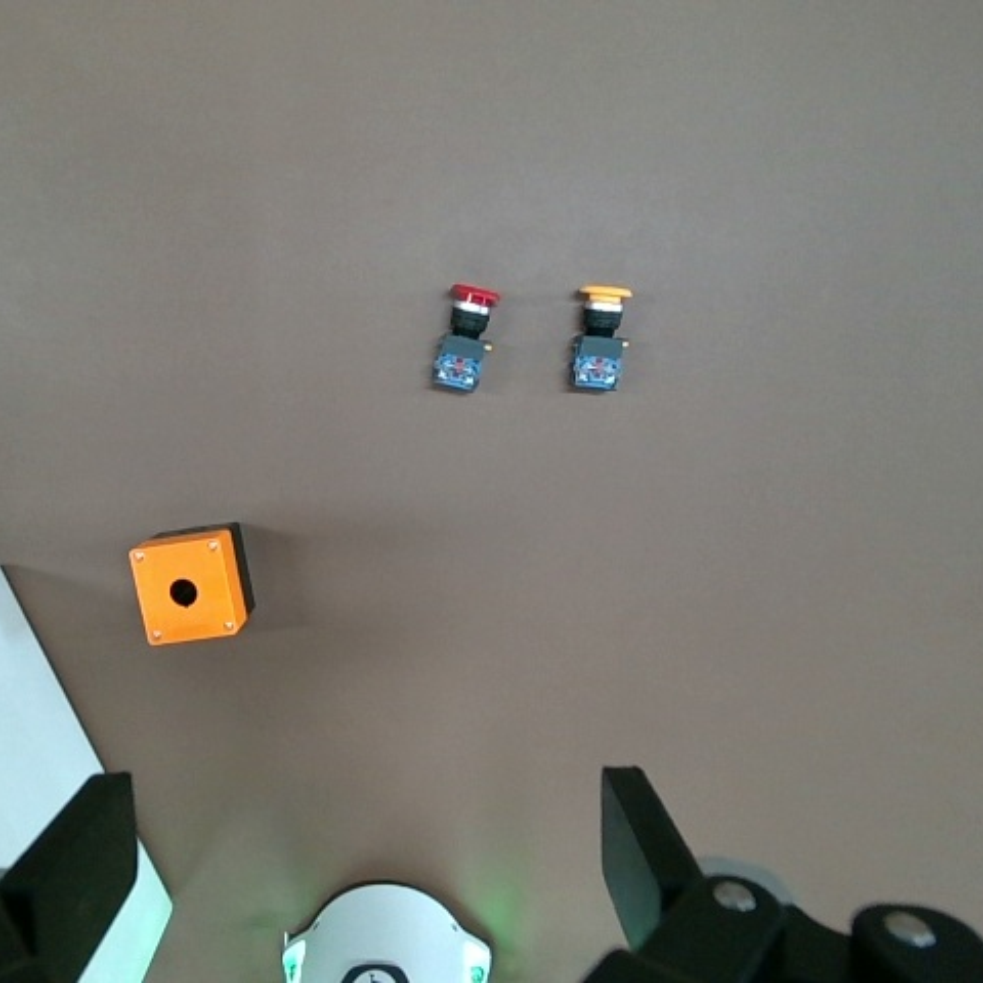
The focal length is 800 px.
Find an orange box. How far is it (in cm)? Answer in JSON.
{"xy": [191, 572], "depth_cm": 60.3}
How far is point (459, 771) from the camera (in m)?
0.691
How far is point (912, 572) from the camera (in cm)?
64.9
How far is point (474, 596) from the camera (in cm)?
66.4
